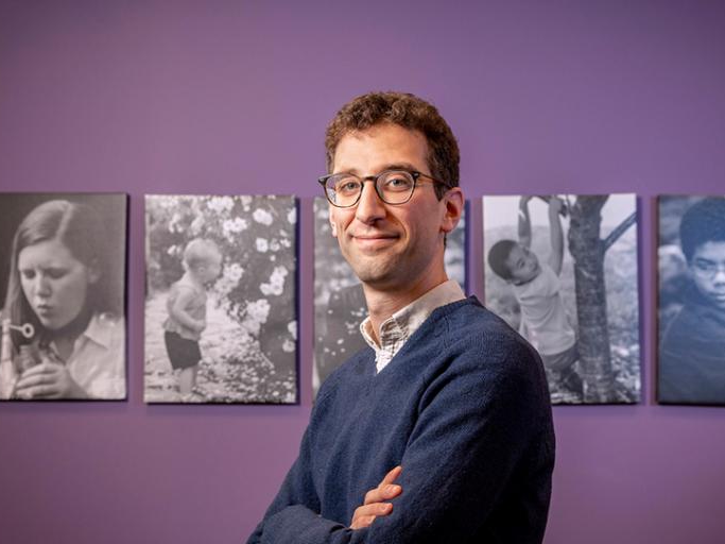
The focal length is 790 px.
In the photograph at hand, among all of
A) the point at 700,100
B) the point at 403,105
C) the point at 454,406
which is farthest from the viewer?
the point at 700,100

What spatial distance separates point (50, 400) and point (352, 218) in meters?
1.79

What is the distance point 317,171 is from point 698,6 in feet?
4.80

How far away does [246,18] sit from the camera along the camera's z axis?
281 cm

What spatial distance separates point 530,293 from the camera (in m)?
2.65

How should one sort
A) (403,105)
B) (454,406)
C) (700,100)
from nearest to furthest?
(454,406)
(403,105)
(700,100)

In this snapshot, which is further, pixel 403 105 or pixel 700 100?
pixel 700 100

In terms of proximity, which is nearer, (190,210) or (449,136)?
(449,136)

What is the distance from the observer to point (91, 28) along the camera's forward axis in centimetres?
285

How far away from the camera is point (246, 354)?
272 centimetres

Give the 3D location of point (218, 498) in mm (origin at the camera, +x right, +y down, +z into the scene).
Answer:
(-500, 786, 2753)

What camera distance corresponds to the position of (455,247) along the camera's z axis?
2689mm

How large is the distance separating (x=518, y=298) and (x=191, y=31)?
1486 mm

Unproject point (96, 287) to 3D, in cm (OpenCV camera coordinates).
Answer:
(-92, 5, 276)

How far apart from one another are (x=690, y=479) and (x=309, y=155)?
173 centimetres

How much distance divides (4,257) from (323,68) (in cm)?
129

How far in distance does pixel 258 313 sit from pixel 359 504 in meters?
1.42

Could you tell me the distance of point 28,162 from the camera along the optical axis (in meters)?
2.84

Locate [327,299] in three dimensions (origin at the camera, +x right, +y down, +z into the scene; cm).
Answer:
(-12, 9, 271)

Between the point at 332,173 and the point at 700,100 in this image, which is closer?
the point at 332,173

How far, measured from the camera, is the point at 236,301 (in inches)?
107

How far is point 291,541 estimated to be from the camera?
1.41 m

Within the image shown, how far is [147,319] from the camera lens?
108 inches
